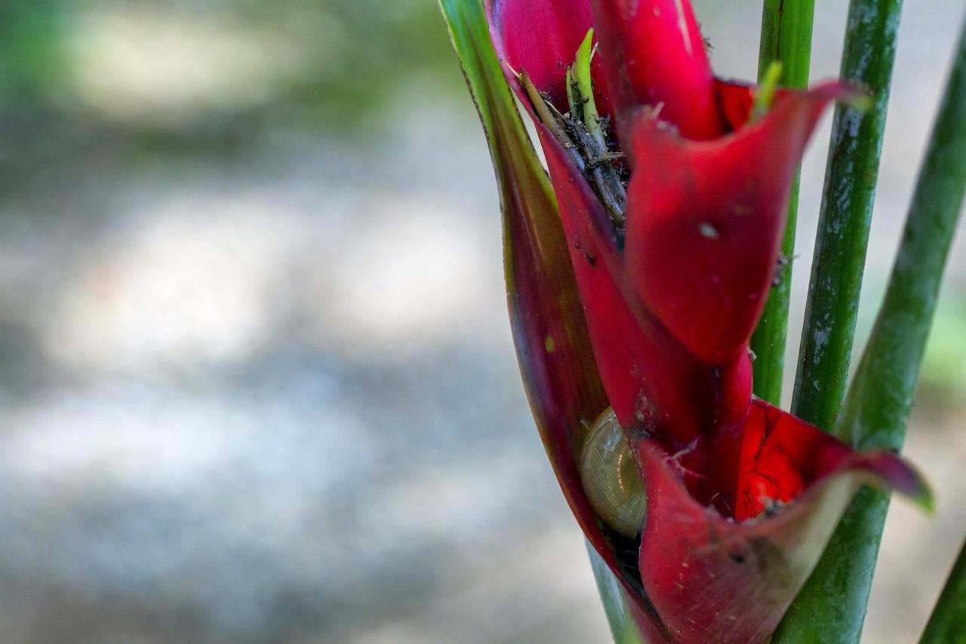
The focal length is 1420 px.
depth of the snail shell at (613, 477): 0.28 m
